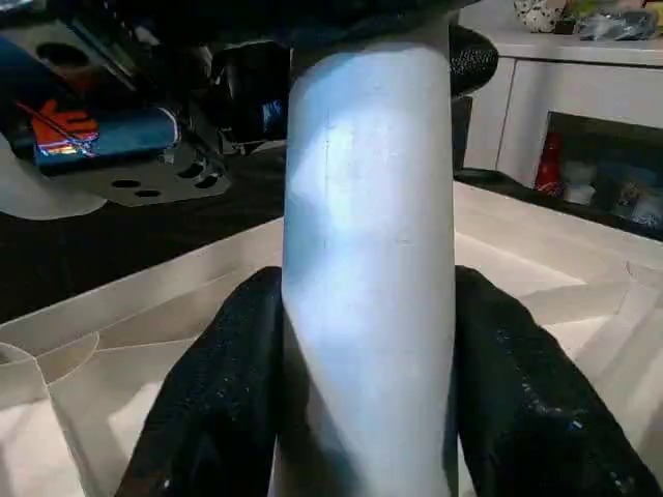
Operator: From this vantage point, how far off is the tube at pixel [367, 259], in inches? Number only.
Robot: 3.1
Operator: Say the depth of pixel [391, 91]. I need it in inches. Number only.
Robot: 3.3
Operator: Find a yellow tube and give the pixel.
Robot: Not in frame.
